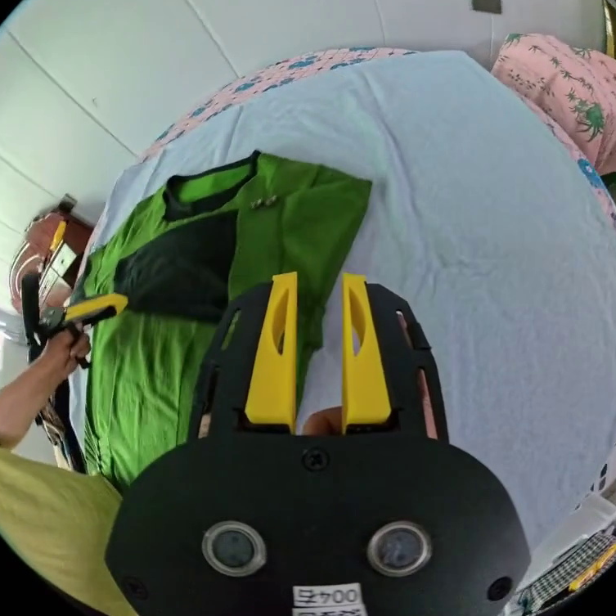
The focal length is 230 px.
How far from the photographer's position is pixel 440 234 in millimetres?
183

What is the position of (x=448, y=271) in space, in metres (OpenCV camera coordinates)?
(0.122, -0.030, 0.172)

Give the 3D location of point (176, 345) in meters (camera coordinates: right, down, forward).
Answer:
(-0.178, 0.054, 0.279)

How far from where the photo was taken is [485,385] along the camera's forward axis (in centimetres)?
13.3

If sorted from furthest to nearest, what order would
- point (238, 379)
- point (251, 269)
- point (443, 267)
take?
1. point (251, 269)
2. point (443, 267)
3. point (238, 379)

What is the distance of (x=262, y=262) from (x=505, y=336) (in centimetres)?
24.2

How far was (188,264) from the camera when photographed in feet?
0.940

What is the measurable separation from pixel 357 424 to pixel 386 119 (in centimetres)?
37.1

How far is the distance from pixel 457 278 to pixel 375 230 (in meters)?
0.096

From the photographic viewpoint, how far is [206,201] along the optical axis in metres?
0.321

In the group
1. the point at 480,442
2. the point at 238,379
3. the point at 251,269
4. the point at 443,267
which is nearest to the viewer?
the point at 238,379

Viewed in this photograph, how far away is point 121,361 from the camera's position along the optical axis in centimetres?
31.8

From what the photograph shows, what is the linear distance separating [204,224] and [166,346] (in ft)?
0.596

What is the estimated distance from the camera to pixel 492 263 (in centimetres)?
14.5

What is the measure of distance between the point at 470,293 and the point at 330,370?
0.139 m

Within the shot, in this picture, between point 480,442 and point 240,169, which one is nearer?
point 480,442

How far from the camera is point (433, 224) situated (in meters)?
0.189

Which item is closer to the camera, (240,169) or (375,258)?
(375,258)

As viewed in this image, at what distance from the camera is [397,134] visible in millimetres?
234

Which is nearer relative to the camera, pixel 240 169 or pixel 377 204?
pixel 377 204

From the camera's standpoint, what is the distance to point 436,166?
0.636ft

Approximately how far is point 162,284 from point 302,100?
1.391 ft

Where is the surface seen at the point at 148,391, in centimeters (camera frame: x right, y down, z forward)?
(-23.5, 12.7, 28.0)
